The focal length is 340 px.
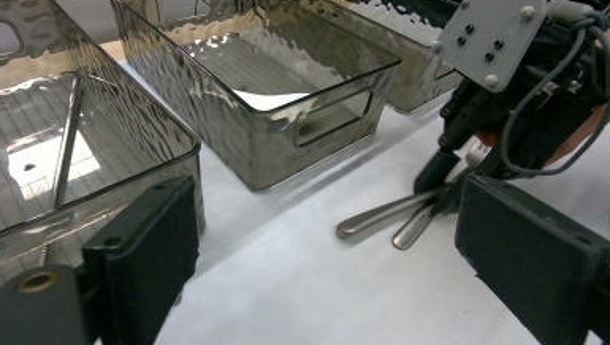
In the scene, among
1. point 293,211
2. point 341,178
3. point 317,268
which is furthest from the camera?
point 341,178

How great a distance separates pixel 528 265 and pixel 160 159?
0.779 feet

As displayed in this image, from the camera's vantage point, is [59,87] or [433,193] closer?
[433,193]

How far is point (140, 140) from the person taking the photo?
271 millimetres

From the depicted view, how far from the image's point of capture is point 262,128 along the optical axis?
22.2 centimetres

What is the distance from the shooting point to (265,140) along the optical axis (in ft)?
0.756

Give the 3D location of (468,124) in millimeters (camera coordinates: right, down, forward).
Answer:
(115, -34, 242)

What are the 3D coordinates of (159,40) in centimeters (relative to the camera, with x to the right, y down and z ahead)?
(-12.2, -11.1, 28.3)

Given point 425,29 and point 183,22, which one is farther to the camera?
point 425,29

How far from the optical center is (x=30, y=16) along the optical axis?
298 mm

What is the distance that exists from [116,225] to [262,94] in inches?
12.06

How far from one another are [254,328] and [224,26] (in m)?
0.387

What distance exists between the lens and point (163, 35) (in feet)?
0.899

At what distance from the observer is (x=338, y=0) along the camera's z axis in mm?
551

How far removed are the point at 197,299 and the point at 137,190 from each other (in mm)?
76

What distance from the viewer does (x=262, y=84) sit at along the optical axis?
0.377 m

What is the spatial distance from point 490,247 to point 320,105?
7.15 inches

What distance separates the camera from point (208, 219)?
243 millimetres

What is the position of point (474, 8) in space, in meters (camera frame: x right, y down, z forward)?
(0.096, -0.093, 0.194)

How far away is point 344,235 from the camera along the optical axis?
244 mm

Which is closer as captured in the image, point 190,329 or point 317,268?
point 190,329

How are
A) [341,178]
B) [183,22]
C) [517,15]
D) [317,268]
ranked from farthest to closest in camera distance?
[183,22] → [341,178] → [317,268] → [517,15]

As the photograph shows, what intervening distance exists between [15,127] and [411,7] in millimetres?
476
